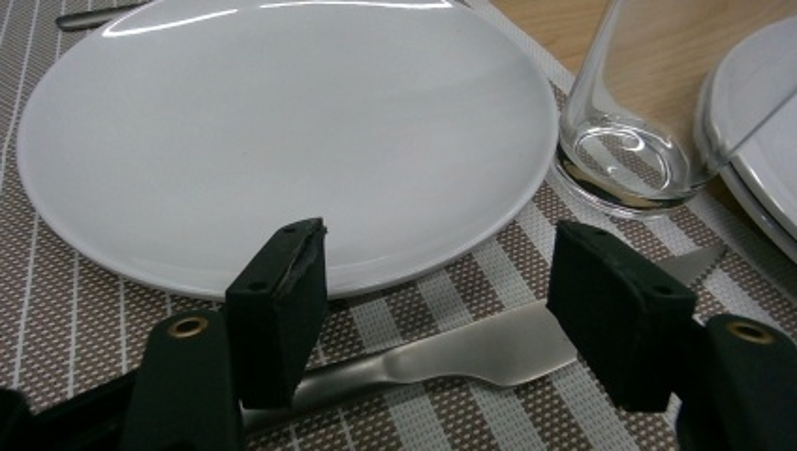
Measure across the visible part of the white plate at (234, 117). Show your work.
True size: about 19.9 cm
Edges: (19, 150), (551, 150)
Apparent size = 551 - 19 = 532 px
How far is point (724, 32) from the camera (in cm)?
11.8
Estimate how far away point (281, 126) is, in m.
0.210
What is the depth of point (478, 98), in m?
0.212
